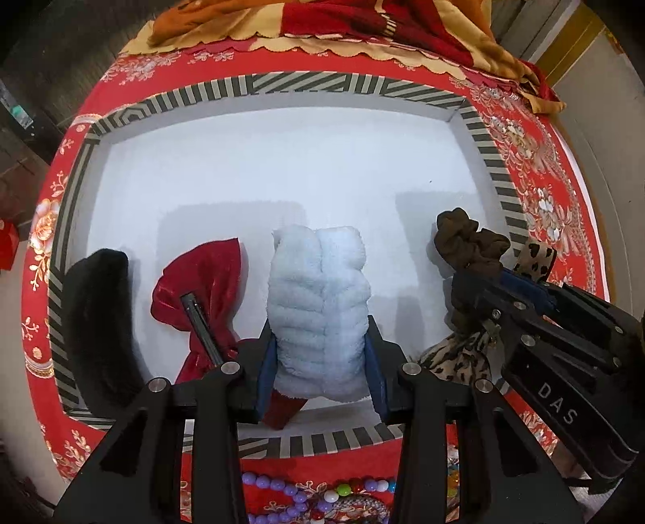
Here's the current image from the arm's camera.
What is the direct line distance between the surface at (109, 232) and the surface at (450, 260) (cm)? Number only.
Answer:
23.5
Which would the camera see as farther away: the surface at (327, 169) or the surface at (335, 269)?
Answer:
surface at (327, 169)
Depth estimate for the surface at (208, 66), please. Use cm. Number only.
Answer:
18.3
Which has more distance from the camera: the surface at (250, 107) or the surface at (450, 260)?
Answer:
surface at (250, 107)
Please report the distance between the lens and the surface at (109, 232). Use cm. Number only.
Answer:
13.5
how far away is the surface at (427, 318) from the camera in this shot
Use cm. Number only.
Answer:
14.5
